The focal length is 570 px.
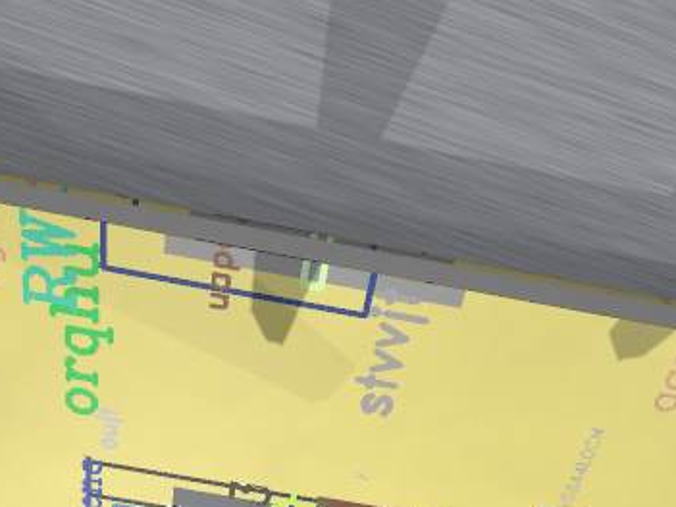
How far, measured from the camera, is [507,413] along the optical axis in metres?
0.146

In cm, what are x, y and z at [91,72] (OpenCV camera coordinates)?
(-6.0, -4.4, 14.1)

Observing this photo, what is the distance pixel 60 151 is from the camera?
14.8cm

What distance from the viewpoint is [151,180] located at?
150mm

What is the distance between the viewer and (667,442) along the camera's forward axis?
0.146 metres

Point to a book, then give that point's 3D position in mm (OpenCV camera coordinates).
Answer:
[307, 411], at (-8, 42, 149)

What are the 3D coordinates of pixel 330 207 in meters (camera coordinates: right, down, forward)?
(-0.002, -0.012, 0.150)

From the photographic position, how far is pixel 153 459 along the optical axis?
0.517ft

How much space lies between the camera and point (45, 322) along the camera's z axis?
0.143 metres

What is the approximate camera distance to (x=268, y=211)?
15.1cm

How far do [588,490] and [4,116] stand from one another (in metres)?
0.183

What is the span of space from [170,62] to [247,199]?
0.037 m

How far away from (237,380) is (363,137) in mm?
70

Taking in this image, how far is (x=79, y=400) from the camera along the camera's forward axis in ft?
0.497

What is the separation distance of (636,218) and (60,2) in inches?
5.93
